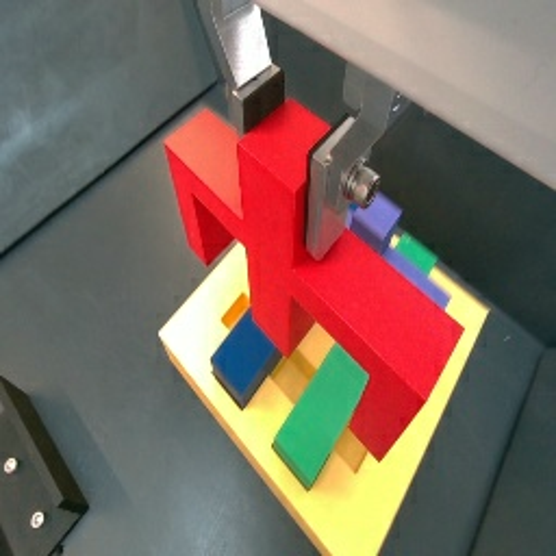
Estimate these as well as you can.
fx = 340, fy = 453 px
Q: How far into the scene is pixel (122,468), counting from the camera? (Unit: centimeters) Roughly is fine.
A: 32 centimeters
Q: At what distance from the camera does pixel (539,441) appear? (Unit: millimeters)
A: 311 millimeters
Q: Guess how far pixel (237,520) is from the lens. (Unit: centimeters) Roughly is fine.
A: 30 centimeters
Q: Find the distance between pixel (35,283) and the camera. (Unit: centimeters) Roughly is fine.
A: 40 centimeters
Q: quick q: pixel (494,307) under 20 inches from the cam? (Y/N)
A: Y
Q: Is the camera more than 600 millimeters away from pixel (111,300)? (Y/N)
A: N
